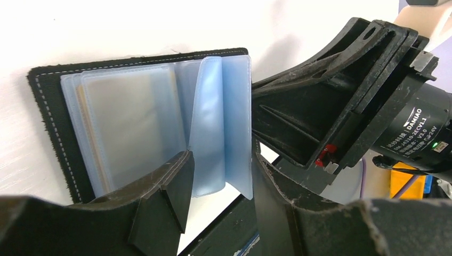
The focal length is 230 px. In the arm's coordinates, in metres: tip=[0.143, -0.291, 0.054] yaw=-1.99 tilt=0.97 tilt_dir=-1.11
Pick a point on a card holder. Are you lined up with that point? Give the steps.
Card holder: pixel (150, 110)
Spot straight below the gripper: (216, 154)
Offset right in the image ≈ -0.029 m
Offset up in the image ≈ 0.029 m
Image right, in the arm's axes = (cos(yaw), sin(yaw)) = (cos(-1.99), sin(-1.99)) = (-0.407, -0.913)
Image up, in the arm's axes = (-sin(yaw), cos(yaw)) = (0.913, -0.407)
Move = offset right × image right + offset up × image up = -0.029 × (-0.407, -0.913) + 0.029 × (0.913, -0.407) = (0.038, 0.015) m
New position = tip + move = (0.143, -0.291) + (0.038, 0.015) = (0.181, -0.276) m
Distance to move = √(0.038² + 0.015²) = 0.041 m
Lined up (within 0.02 m)? 0.041 ≥ 0.02, so no
